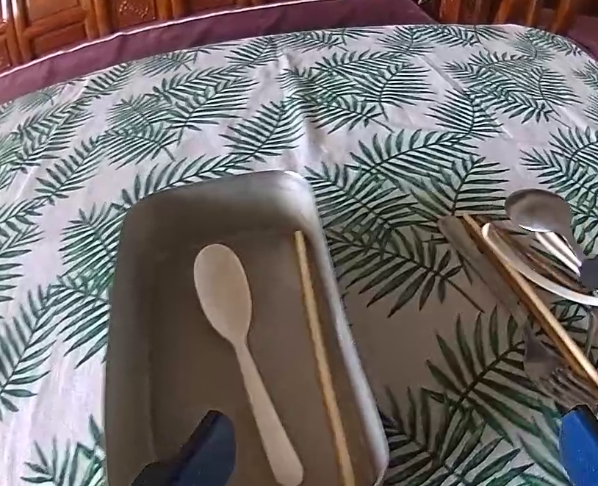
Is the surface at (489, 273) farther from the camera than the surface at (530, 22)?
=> No
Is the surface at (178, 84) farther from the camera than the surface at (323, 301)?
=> Yes
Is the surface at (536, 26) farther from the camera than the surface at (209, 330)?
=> Yes
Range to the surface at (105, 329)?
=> 11.1 inches
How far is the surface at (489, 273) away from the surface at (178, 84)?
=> 16.8 inches
